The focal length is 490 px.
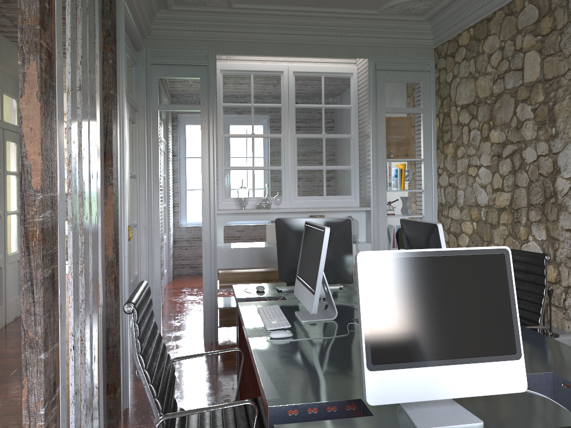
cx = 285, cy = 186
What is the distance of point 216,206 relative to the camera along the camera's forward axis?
4.57 metres

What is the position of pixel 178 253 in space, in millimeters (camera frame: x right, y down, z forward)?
(-1782, 1120, 8195)

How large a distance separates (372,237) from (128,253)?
7.57 ft

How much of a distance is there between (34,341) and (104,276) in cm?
123

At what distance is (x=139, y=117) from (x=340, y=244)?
2.29 meters

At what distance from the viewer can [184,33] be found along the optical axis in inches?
175

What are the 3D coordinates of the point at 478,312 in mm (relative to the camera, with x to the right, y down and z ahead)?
(561, 369, 1438)

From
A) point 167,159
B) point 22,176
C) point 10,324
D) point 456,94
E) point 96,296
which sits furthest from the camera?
point 167,159

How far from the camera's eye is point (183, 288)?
7.05m

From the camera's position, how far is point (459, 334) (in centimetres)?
142

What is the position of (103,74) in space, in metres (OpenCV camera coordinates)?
(-1.06, -0.65, 2.88)

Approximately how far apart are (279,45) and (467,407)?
12.5 ft

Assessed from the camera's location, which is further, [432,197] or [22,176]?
[432,197]

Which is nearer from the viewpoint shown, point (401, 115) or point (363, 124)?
point (363, 124)

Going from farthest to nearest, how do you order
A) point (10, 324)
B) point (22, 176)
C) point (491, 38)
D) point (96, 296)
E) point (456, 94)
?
point (10, 324), point (456, 94), point (491, 38), point (96, 296), point (22, 176)

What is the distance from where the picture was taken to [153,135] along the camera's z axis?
4476 millimetres

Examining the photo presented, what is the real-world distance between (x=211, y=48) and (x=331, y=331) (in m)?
3.13

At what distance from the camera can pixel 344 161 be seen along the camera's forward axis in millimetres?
5141

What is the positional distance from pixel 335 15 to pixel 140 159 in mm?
2185

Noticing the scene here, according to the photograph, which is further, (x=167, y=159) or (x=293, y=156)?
(x=167, y=159)

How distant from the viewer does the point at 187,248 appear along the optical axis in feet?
27.0

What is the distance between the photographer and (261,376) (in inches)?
69.1

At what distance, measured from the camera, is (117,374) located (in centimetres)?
295
